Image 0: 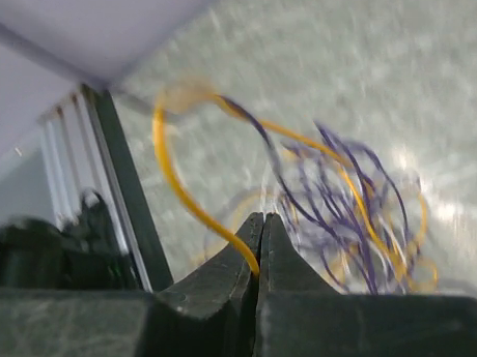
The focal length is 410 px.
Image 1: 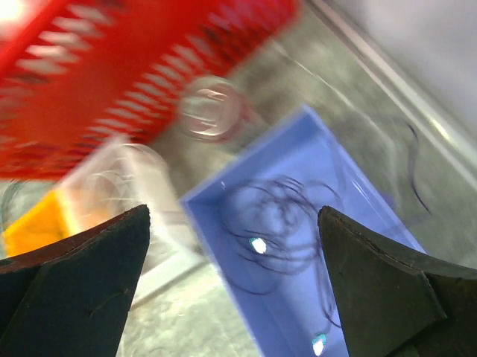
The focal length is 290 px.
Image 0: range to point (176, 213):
457mm.
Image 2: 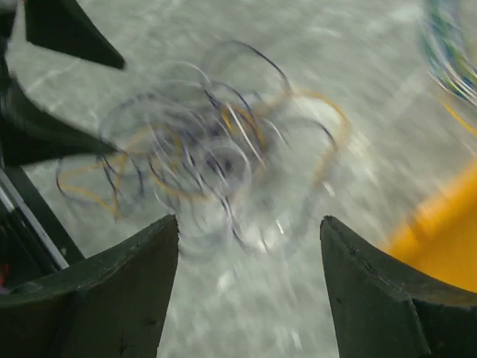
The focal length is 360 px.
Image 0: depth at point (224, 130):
461mm.
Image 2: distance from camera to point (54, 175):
461mm.
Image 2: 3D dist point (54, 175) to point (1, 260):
121mm.
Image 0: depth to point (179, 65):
534mm.
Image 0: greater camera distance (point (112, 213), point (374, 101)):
Point (112, 213).
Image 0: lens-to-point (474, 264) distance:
295mm.
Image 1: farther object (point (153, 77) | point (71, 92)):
Point (153, 77).
